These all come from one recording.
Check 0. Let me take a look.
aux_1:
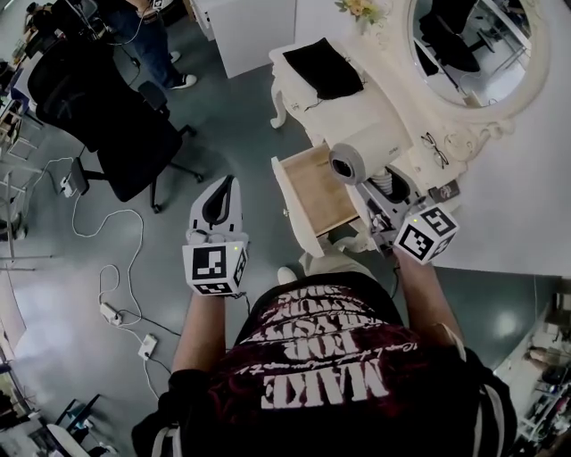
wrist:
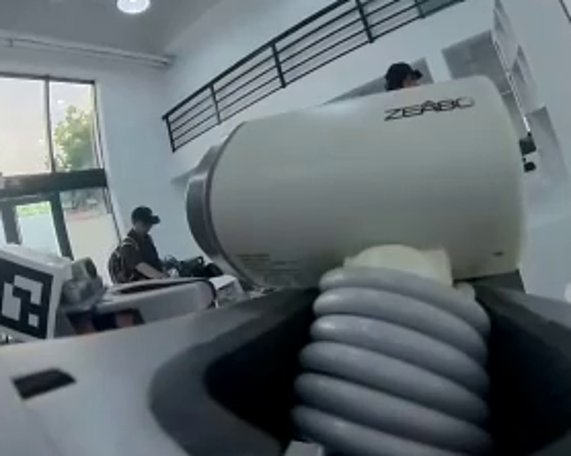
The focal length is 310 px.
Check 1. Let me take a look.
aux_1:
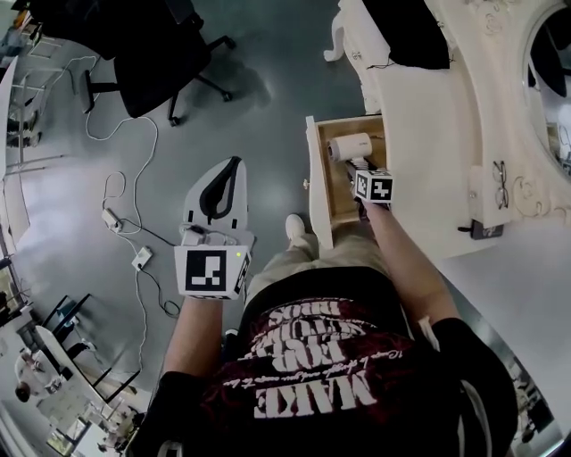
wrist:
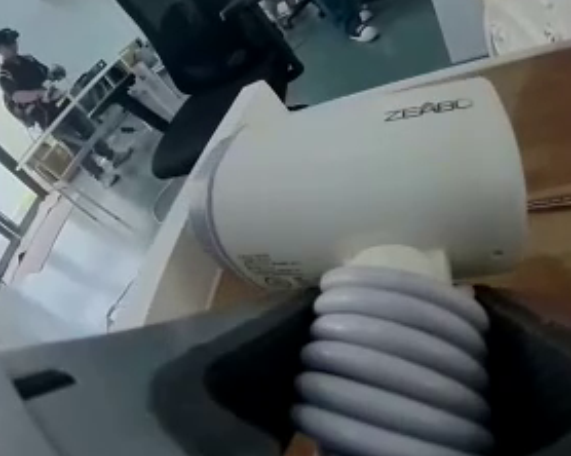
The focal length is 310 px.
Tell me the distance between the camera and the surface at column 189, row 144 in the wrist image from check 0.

roughly 20 feet

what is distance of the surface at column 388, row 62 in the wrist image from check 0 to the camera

roughly 10 feet

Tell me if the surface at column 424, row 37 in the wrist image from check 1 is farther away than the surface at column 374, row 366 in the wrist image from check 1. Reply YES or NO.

YES

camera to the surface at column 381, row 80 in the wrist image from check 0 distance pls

roughly 11 feet

